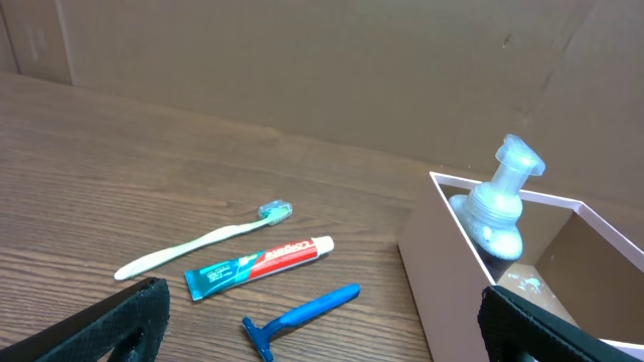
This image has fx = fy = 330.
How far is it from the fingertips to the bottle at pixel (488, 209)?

219 millimeters, roughly.

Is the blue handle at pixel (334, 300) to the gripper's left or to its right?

For the blue handle at pixel (334, 300), it's right.

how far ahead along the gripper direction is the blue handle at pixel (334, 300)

Around 144 millimeters to go.

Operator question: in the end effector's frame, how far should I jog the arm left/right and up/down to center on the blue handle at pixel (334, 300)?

Move 11 millimeters right and 150 millimeters down.

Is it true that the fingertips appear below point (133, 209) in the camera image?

Yes.

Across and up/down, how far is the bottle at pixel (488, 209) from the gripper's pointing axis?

Move the gripper 136 millimeters right and 65 millimeters down.

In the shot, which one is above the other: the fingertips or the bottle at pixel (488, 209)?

In the shot, the bottle at pixel (488, 209) is above the fingertips.

